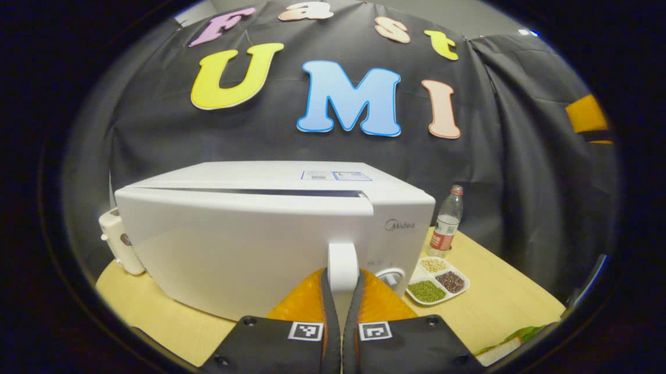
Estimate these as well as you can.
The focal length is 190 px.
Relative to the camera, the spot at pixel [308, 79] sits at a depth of 52.0 cm.
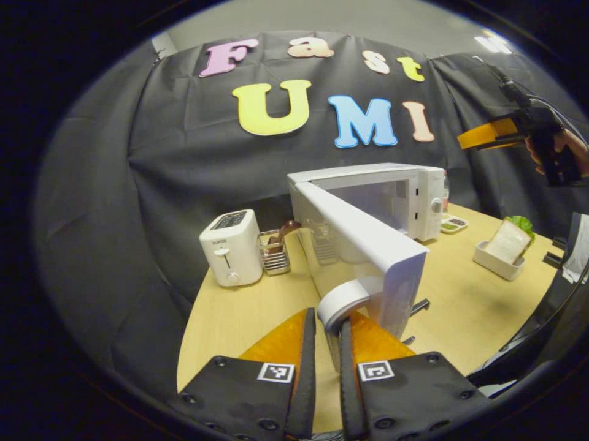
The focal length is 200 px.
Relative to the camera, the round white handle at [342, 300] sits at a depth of 12.4 cm.
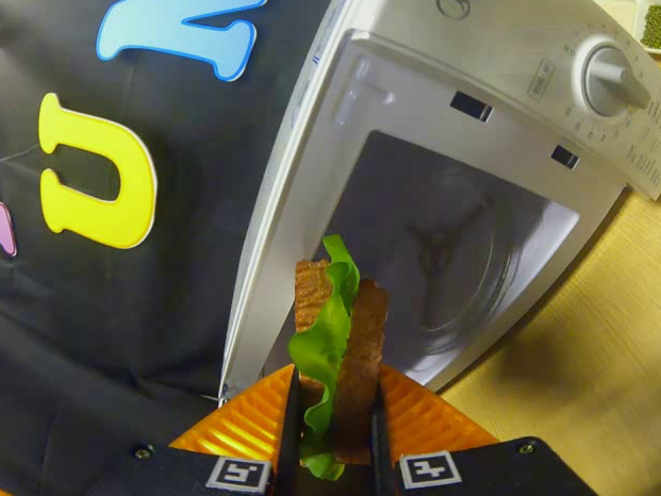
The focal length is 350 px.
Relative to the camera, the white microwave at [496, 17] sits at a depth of 8.6 cm.
